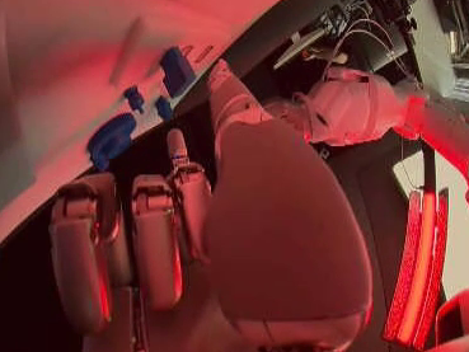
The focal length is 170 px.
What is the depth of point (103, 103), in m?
0.115
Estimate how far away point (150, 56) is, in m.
0.104
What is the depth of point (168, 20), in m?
0.087
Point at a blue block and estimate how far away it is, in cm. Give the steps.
Location: (177, 69)
Edge pixels: (164, 76), (190, 63)
Apparent span = sqrt((190 - 164)**2 + (76 - 63)**2) = 29 px
True span ~ 2.1 cm
Distance = focal length * true span / apparent span = 170 * 2.1 / 29 = 12.3 cm
